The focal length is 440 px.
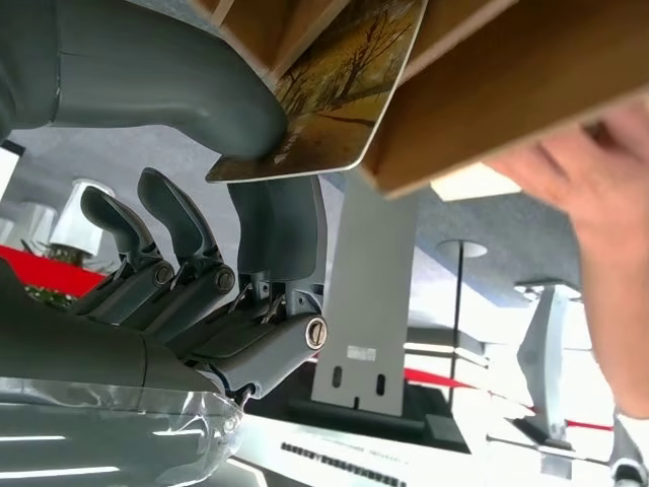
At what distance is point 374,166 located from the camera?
185 mm

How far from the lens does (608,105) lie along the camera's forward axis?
11.4 cm

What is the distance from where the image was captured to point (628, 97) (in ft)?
0.37

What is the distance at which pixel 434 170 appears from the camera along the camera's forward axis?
155 millimetres

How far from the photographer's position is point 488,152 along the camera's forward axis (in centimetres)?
13.9
